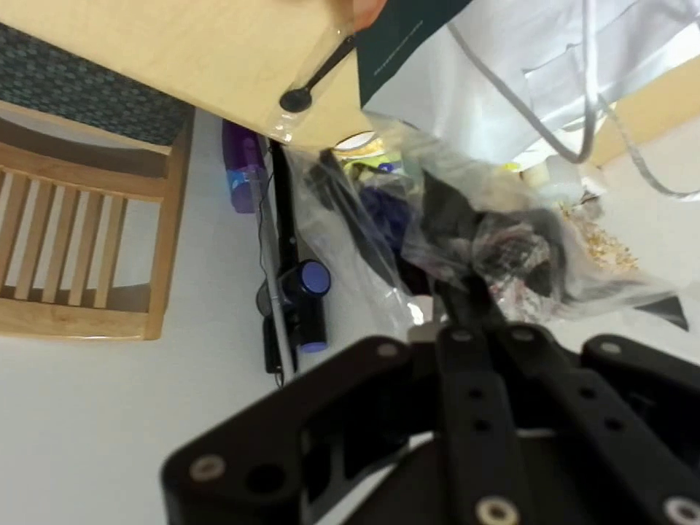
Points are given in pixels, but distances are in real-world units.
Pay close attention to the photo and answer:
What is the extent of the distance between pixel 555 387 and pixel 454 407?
0.82 inches

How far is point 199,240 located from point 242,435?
1.310m

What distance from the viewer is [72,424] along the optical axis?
1046 mm

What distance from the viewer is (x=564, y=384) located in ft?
0.328

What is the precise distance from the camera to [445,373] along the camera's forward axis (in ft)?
0.349

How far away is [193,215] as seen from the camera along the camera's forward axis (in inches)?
53.88

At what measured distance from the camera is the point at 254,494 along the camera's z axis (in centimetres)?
8.7

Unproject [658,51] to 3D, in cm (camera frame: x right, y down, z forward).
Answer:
(17.4, -11.9, 29.7)

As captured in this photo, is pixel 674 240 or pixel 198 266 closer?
pixel 674 240

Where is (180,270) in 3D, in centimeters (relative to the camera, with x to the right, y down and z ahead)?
(-40.2, 2.0, 128.5)

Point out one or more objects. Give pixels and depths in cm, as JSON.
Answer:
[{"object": "black spoon", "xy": [318, 76], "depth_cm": 63.7}]

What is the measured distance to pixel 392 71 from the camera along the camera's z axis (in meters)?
0.282

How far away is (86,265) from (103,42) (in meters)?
0.668

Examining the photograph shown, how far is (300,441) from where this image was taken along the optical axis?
0.094 metres

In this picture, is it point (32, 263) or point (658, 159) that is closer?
point (658, 159)

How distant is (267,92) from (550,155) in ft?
1.354

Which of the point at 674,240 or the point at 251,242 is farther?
the point at 251,242

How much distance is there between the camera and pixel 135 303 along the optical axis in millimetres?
1161
